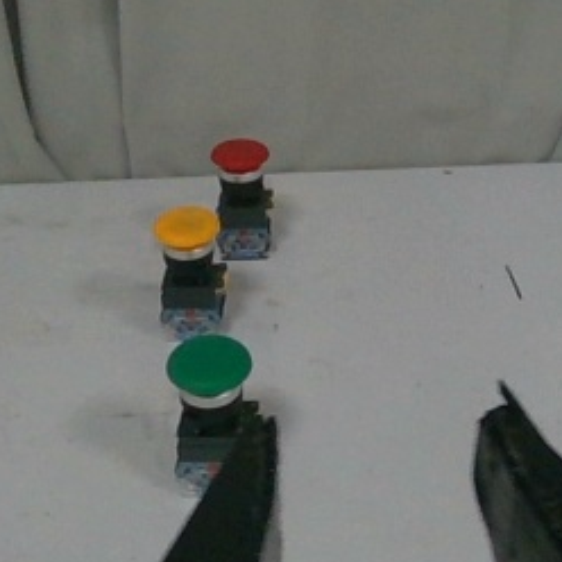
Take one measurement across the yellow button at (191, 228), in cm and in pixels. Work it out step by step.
True size ≈ 3.6 cm
Opposite edges: (155, 228), (218, 228)
Size in pixels = 218 - 155 = 63 px
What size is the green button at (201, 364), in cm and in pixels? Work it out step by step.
True size ≈ 3.6 cm
Opposite edges: (168, 364), (250, 364)
Size in pixels = 250 - 168 = 82 px
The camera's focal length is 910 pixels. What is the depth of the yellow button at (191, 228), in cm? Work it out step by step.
Distance = focal length * true size / size in pixels = 910 * 3.6 / 63 = 52.0 cm
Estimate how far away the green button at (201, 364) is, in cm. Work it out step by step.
Distance = focal length * true size / size in pixels = 910 * 3.6 / 82 = 40.0 cm
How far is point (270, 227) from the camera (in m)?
0.610
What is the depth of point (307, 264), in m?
0.605
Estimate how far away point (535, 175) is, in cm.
70.3
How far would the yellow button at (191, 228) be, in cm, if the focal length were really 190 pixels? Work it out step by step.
Distance = focal length * true size / size in pixels = 190 * 3.6 / 63 = 10.9 cm
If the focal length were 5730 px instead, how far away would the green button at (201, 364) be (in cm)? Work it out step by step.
Distance = focal length * true size / size in pixels = 5730 * 3.6 / 82 = 251.6 cm
